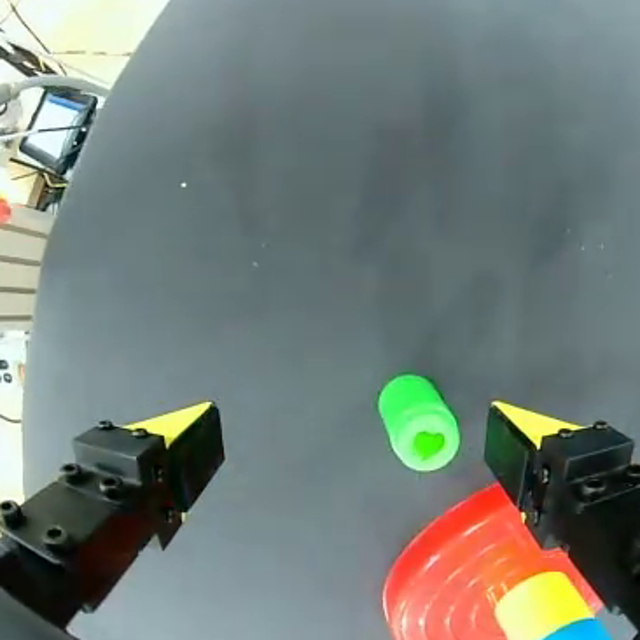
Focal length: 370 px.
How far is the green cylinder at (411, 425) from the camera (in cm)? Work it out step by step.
Real size ≈ 2.2 cm
Edge pixels: (388, 437), (448, 407)
Size in the image = √((448 - 388)² + (437 - 407)²) = 67 px
Distance from the camera = focal length · real size / size in the image = 370 · 2.2 / 67 = 12.1 cm
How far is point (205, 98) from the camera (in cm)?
17.4
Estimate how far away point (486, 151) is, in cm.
17.1
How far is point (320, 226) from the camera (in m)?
0.169
